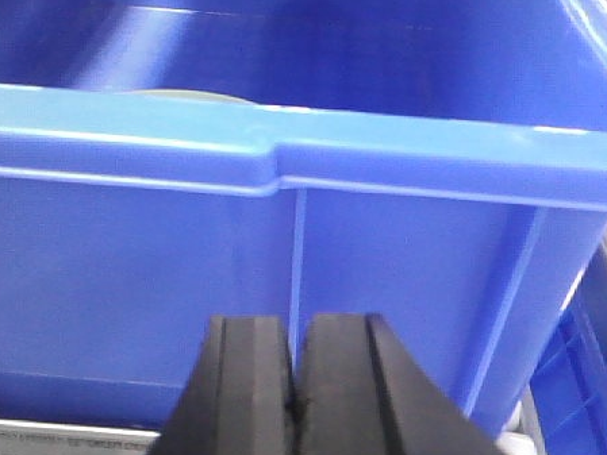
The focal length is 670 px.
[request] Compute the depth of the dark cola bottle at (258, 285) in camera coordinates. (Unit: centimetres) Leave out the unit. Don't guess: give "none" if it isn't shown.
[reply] none
[request] Is there a big blue bin in this image? Write 1 for yes and 0 for no.
[reply] 1
